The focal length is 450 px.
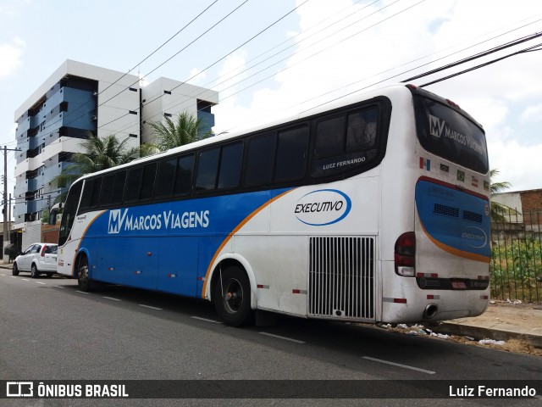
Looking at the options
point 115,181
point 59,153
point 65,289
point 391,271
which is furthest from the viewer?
point 59,153

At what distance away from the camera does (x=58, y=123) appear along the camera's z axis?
46.3 meters

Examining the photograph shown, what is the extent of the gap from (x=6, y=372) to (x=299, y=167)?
4.74 m

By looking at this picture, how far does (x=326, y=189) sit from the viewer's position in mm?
6586

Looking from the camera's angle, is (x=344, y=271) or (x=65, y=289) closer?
(x=344, y=271)

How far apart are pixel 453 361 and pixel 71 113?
155ft

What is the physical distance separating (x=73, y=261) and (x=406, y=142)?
464 inches

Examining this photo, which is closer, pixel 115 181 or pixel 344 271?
pixel 344 271

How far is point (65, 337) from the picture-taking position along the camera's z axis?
22.7ft

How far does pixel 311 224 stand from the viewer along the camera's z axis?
6715 millimetres

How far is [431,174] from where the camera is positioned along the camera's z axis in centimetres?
608

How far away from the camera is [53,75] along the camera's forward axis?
48.5 metres

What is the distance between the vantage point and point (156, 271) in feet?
33.3

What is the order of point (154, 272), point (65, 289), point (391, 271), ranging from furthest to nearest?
1. point (65, 289)
2. point (154, 272)
3. point (391, 271)

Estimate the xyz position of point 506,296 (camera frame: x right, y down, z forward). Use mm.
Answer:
(5963, 2345, 11258)

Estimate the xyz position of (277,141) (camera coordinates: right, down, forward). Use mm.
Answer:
(109, -1072, 7668)

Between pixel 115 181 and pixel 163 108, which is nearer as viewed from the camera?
pixel 115 181

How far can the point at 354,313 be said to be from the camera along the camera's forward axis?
5.96 metres

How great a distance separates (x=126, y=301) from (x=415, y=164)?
28.0ft

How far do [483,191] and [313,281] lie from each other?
3.19 m

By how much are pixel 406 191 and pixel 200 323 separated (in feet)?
15.5

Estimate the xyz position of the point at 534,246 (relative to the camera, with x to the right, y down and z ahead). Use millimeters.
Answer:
(6698, 1086, 11305)

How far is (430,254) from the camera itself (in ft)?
19.4
